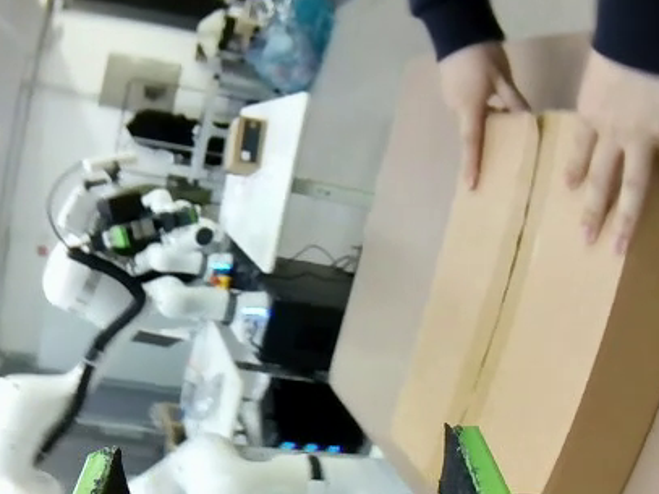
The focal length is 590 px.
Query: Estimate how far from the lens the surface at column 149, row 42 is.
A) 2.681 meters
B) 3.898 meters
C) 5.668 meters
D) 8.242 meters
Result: C
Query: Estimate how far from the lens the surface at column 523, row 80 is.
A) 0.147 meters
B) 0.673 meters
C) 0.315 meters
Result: B
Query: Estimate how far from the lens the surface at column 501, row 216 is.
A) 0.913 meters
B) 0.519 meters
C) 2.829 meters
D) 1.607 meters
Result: B
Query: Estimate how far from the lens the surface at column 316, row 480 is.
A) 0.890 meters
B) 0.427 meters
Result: A
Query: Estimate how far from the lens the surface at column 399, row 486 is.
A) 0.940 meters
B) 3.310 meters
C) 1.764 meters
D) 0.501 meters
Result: A
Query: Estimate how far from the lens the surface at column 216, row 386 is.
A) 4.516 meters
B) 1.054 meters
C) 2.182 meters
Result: C
